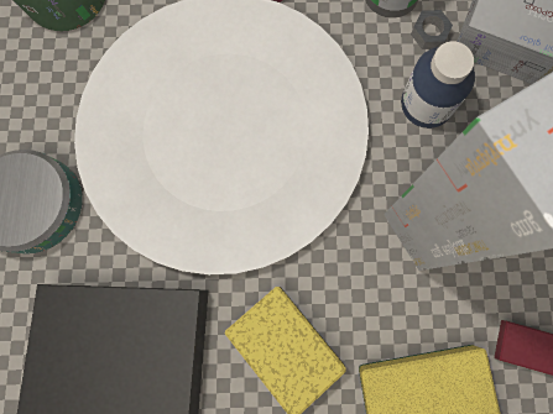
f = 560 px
For this image, is the camera closer to the nut located at (x=434, y=20) or not, when compared with pixel (x=385, y=396)? nope
If you stretched a string from the sponge located at (x=286, y=351) straight to the nut located at (x=434, y=20), how long would it be? about 326 mm
Pixel (x=34, y=216) — depth? about 478 mm
Could you tell me how far apart pixel (x=115, y=345) and pixel (x=485, y=25) really are? about 395 mm
